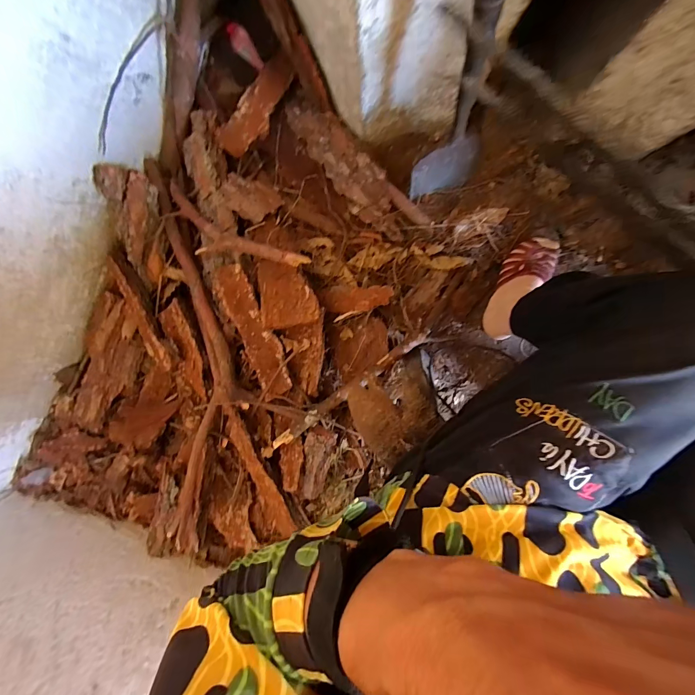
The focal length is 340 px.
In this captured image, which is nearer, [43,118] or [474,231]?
[43,118]

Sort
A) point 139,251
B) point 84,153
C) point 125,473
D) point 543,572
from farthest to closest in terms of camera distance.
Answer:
point 125,473 > point 139,251 > point 84,153 > point 543,572

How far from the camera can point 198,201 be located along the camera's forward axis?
639 mm

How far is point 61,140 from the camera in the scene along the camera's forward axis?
49.6cm

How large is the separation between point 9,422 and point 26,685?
423 mm

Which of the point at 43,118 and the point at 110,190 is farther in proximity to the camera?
the point at 110,190

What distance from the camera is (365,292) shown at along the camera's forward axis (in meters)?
0.615

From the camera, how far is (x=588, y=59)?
565 mm

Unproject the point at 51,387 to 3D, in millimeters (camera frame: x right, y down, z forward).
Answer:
(-608, 83, 689)

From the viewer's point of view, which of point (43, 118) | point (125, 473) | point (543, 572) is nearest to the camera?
point (543, 572)

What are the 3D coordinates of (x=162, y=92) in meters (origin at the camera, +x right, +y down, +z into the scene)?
(-0.340, -0.468, 0.616)

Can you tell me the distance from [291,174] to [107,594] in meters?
0.854

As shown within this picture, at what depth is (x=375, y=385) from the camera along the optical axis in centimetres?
43.9

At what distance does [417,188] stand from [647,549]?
0.586m

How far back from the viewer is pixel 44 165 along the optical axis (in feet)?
1.626

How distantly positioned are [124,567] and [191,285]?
0.575m

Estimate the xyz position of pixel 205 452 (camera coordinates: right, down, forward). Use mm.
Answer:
(-269, 198, 635)

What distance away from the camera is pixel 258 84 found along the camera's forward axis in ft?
2.052

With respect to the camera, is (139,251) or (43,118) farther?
(139,251)

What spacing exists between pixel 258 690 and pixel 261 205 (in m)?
0.653

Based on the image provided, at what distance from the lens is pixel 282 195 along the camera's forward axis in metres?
0.648

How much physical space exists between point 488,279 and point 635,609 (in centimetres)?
64.8

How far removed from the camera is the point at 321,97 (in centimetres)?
61.8
